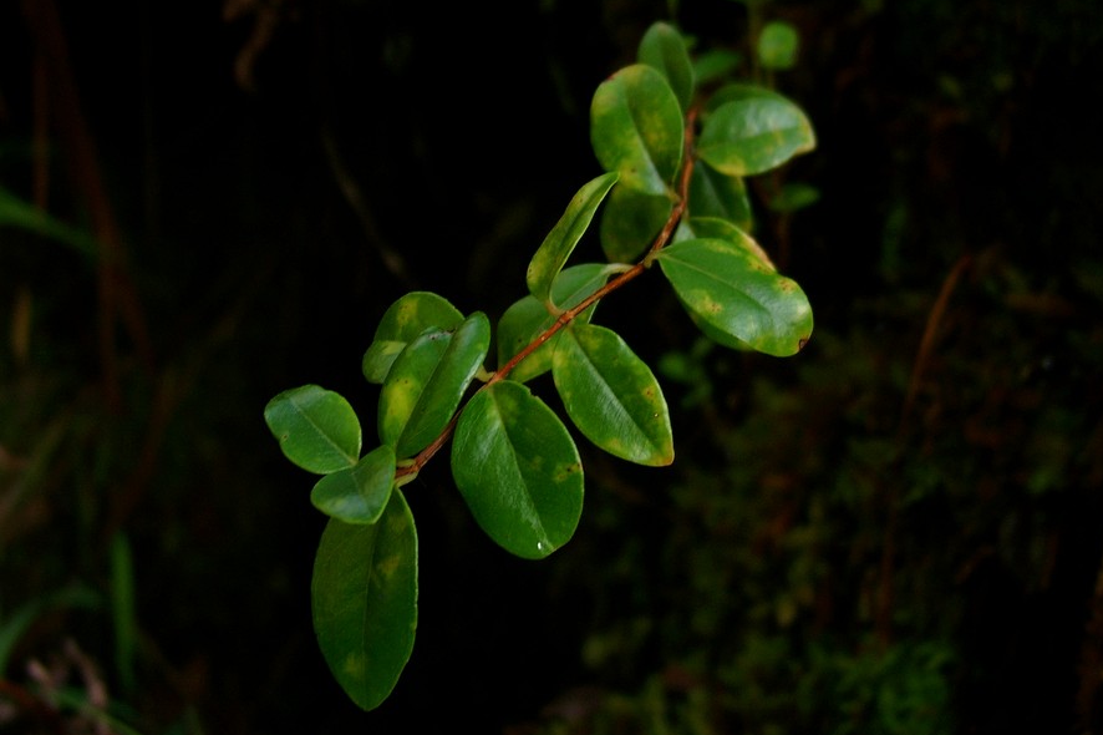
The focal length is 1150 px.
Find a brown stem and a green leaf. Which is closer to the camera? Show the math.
Brown stem: at (582, 303), depth ≈ 22.8 cm
Green leaf: at (366, 599), depth ≈ 20.3 cm
Depths: 20.3 < 22.8
Closer to the camera: green leaf
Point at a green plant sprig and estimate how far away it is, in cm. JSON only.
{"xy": [538, 336], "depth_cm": 22.8}
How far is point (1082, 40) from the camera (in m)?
0.296
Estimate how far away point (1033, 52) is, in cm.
30.5
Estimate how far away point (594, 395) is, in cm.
21.5
